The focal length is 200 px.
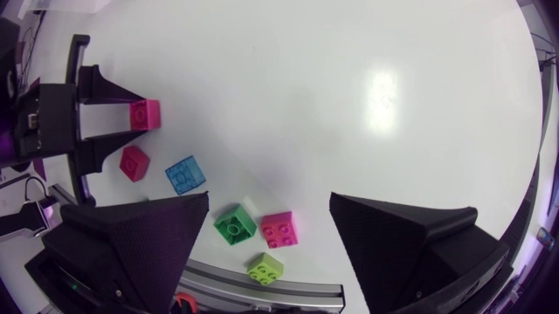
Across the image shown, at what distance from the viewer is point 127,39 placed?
0.618 feet

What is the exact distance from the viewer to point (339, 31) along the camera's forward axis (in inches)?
6.26

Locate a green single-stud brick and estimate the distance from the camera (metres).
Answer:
[233,224], 0.189 metres

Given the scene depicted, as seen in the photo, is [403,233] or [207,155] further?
[207,155]

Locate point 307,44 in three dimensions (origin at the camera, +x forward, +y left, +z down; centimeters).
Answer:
(16.6, -3.3, -9.6)

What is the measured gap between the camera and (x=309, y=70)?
0.561 feet

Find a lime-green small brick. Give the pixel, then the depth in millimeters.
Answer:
(265, 267), 197 millimeters

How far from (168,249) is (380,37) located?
0.231 m

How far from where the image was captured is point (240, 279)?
21.7 centimetres

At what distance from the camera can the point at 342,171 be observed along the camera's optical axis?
185 millimetres

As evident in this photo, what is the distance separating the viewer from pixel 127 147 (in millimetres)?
195

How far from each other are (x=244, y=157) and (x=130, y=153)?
0.459 ft

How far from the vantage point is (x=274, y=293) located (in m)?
0.199

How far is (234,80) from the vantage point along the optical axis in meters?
0.182

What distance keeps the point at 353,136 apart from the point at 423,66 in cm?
11.4

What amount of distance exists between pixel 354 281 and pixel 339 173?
168mm

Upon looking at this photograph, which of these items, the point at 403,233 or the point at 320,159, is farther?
the point at 320,159

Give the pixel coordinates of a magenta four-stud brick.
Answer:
(279, 228)

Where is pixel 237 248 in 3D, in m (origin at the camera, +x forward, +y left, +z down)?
(0.220, 0.042, 0.125)

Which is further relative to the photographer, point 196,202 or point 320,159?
point 320,159
